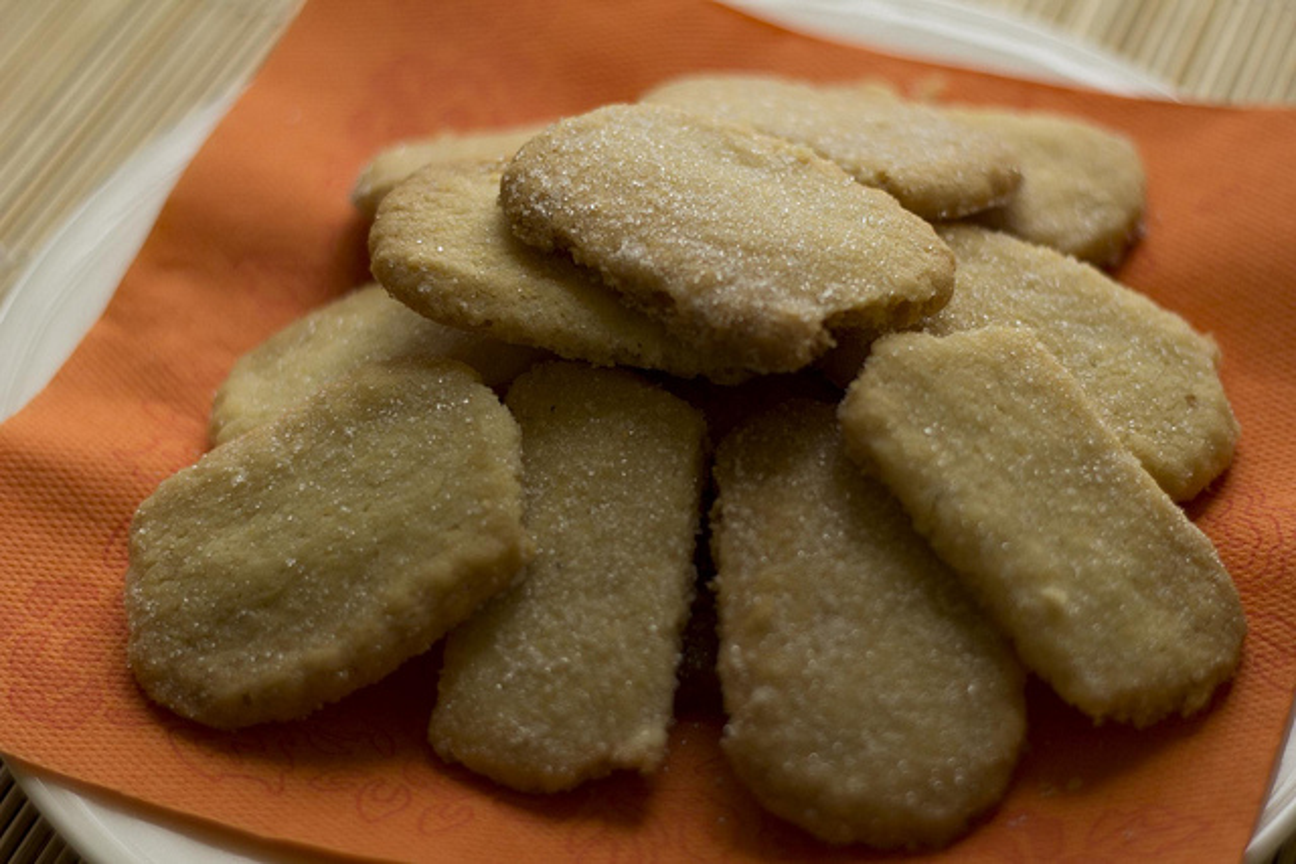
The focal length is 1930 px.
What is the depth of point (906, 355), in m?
0.265
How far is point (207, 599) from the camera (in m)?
0.263
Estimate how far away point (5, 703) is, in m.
0.261
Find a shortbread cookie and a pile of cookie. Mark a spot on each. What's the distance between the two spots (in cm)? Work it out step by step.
Shortbread cookie: pixel (723, 231), depth ≈ 27.0 cm
Pile of cookie: pixel (725, 415), depth ≈ 28.6 cm
Difference across the image ≈ 2.6 cm
Depth difference = 28.6 - 27.0 = 1.6 cm
Total distance = √(difference across the image² + depth difference²) = √(2.6² + 1.6²) = 3.1 cm
